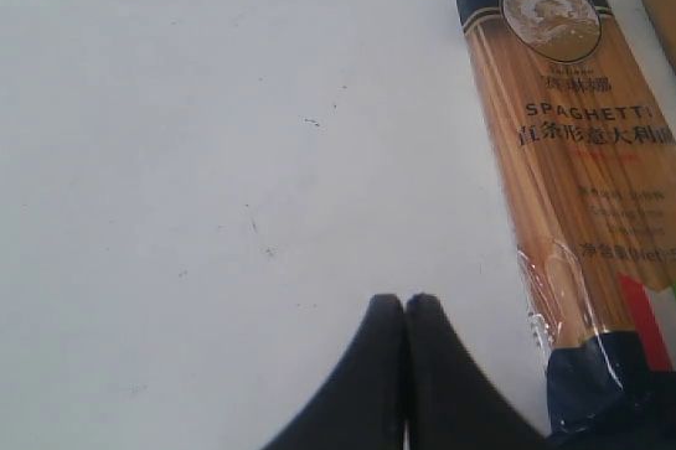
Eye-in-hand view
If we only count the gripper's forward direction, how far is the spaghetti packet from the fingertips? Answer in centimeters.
3
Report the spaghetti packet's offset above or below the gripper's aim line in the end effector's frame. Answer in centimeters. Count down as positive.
+3
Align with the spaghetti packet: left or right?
right
